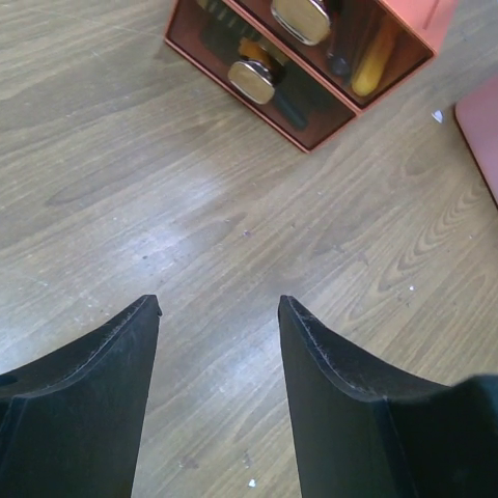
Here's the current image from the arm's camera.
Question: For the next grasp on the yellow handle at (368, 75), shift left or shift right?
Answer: right

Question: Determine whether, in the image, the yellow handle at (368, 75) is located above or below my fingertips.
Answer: above

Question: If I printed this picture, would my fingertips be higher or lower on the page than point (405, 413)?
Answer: higher

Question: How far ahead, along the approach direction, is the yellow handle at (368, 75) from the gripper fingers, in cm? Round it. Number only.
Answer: 20

